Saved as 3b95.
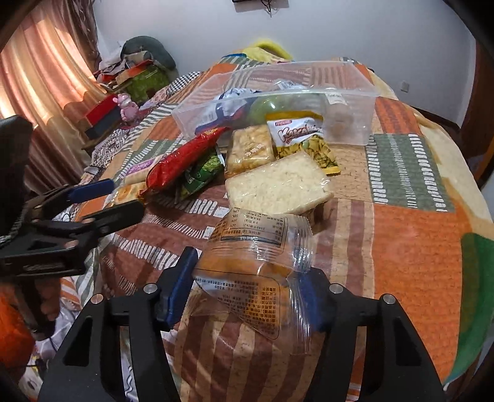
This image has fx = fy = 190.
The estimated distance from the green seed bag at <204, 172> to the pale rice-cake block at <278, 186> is 8.9 centimetres.
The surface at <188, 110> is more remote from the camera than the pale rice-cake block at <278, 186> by 7.6 centimetres.
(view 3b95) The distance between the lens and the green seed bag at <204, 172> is 19.5 centimetres.
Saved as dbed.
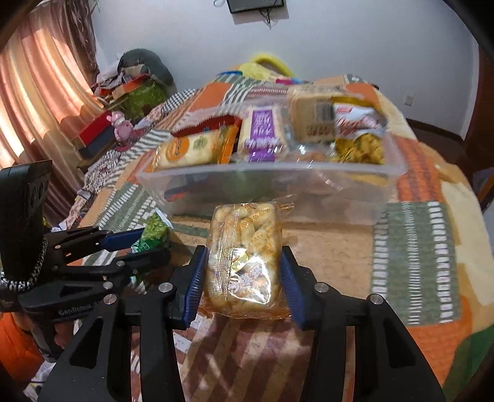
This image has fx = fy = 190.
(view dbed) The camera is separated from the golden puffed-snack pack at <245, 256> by 10.9 centimetres.
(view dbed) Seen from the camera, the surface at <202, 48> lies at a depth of 117.6 centimetres.
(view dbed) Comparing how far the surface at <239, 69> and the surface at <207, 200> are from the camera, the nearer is the surface at <207, 200>.
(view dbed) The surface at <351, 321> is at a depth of 6.0 centimetres.
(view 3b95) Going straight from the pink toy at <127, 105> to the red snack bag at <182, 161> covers 111.0 centimetres.
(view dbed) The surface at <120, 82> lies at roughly 119.4 centimetres from the camera.
